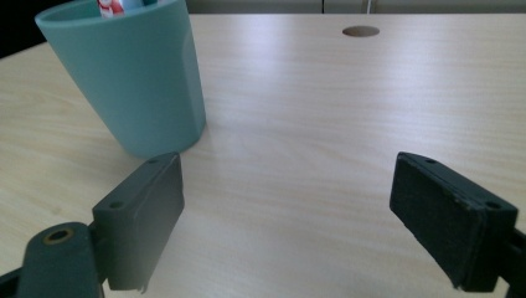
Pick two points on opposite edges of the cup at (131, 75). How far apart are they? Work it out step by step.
Physical size ≈ 7.8 cm
Endpoints: (77, 85), (197, 63)
Size in the image = √((197 − 77)² + (85 − 63)²) = 122 px
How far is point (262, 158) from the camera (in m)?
0.19
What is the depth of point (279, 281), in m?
0.13
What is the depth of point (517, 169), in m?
0.16
